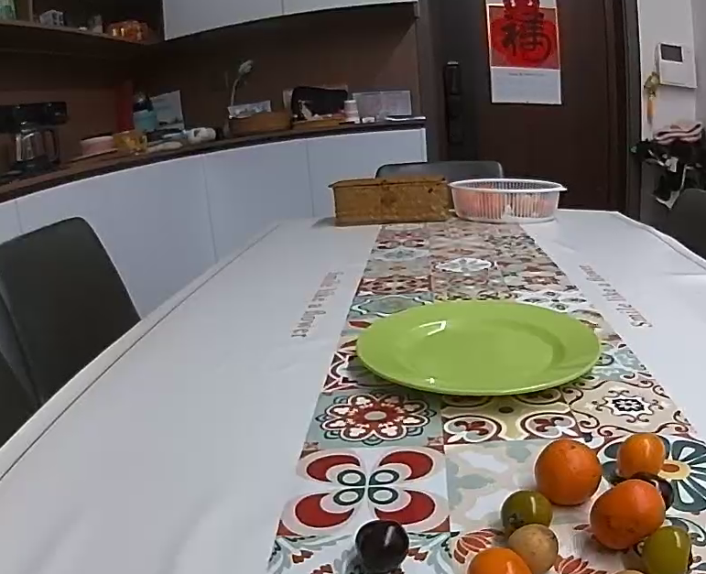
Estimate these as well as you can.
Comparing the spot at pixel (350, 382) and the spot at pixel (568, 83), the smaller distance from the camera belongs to the spot at pixel (350, 382).
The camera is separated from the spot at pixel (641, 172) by 90.3 in.
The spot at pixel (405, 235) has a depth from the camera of 43.5 in.
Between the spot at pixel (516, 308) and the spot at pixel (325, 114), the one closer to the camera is the spot at pixel (516, 308).
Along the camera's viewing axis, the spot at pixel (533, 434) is 14.3 in out.
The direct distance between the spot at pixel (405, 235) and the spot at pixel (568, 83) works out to 70.6 in.
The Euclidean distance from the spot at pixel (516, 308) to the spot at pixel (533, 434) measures 8.8 in.
